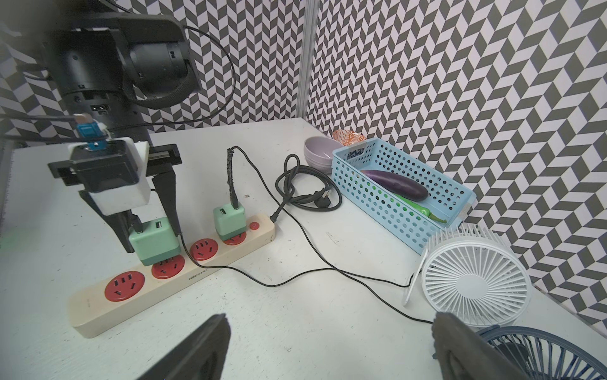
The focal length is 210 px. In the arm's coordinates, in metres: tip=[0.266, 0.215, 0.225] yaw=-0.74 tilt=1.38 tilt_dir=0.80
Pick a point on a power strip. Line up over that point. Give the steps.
Power strip: pixel (81, 312)
Where the gripper would land: below the image
Gap right in the image ≈ -0.235 m
Gap up in the image ≈ 0.067 m
Image right, in the arm's axes = (cos(yaw), sin(yaw)) = (cos(-0.74), sin(-0.74)) = (0.738, -0.674)
Image up, in the arm's axes = (-sin(yaw), cos(yaw)) = (0.674, 0.738)
Move = gap right · image right + gap up · image up = -0.235 · (0.738, -0.674) + 0.067 · (0.674, 0.738) = (-0.128, 0.208) m
Goal = tip + move = (0.266, 0.215) + (-0.128, 0.208) = (0.138, 0.423) m
Distance to move = √((-0.128)² + 0.208²) = 0.244 m
Lined up to begin with (within 0.02 m)? 0.244 ≥ 0.02, so no
